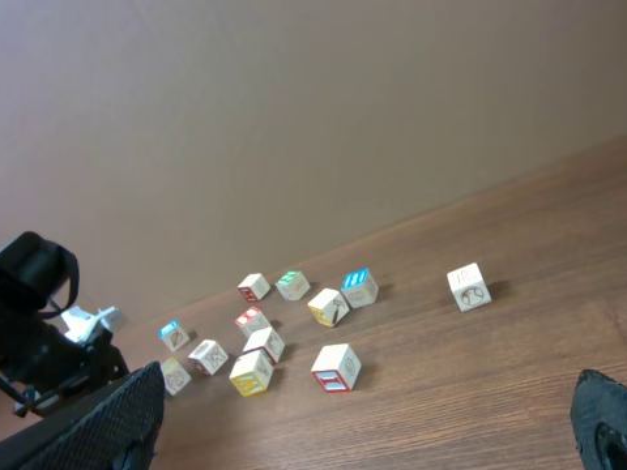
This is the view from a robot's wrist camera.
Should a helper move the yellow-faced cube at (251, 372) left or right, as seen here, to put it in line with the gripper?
right
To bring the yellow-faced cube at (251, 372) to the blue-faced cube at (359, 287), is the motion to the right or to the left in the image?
right
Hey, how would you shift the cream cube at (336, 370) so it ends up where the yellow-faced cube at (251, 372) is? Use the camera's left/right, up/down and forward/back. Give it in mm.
90 to the left / 22 down / 59 forward
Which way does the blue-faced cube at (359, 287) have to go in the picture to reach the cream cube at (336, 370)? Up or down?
down
